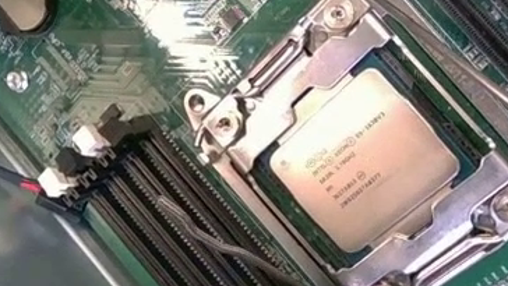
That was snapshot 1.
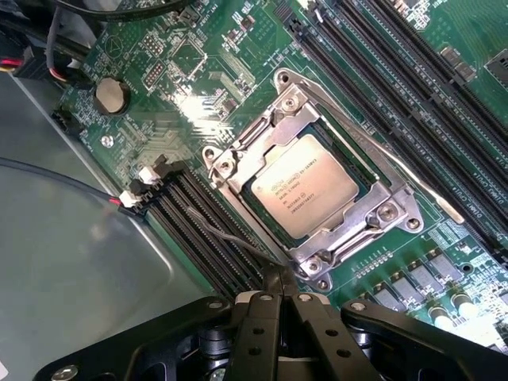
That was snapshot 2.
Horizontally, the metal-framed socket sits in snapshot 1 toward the right.
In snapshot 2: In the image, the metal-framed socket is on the right.
